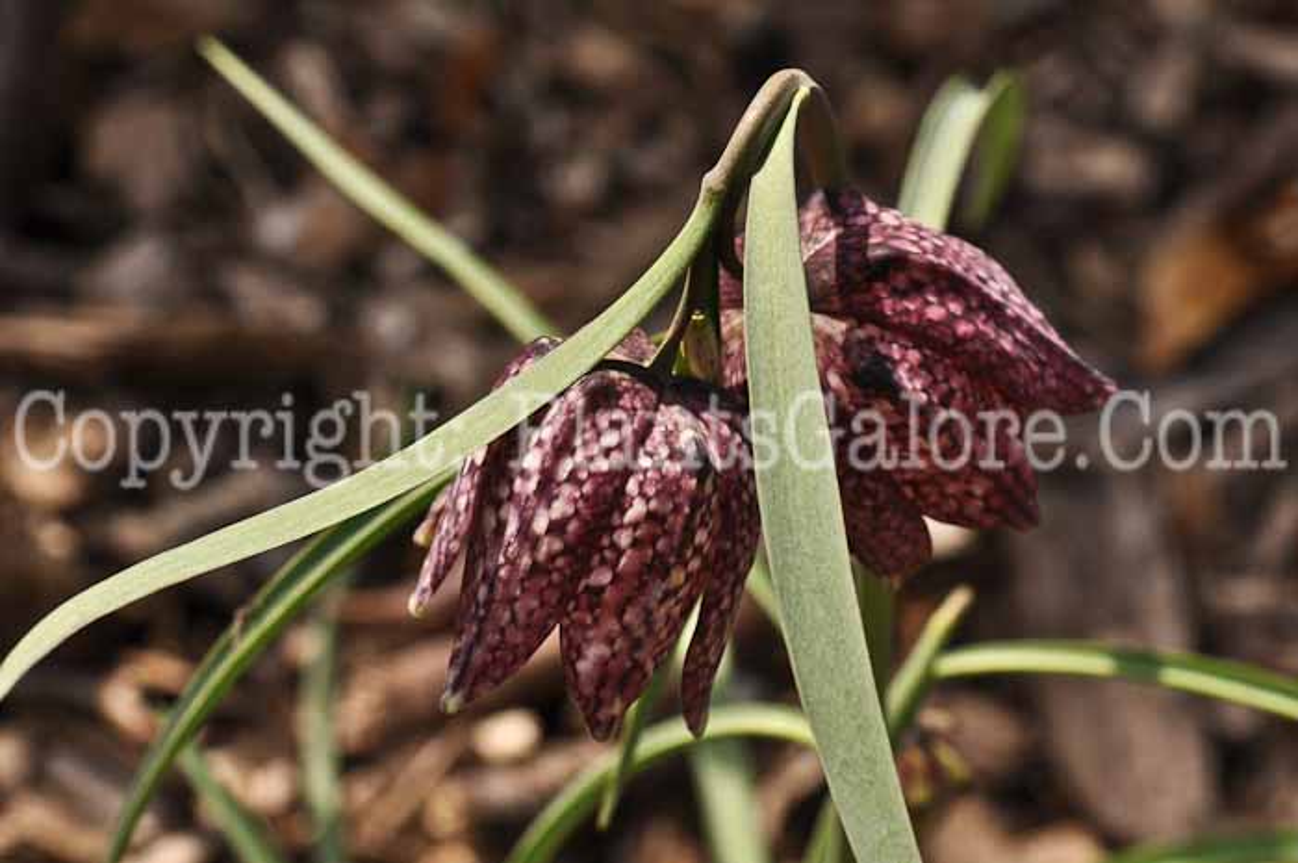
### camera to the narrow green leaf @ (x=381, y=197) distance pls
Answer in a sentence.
I'd estimate 312 mm.

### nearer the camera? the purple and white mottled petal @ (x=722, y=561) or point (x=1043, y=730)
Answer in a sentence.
The purple and white mottled petal @ (x=722, y=561) is the nearer one.

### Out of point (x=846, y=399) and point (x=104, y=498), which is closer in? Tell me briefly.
Should be point (x=846, y=399).

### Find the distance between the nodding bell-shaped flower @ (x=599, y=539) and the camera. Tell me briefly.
231 mm, roughly.

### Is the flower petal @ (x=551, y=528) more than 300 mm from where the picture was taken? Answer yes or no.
No.

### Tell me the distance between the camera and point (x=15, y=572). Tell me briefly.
Roughly 431 mm.

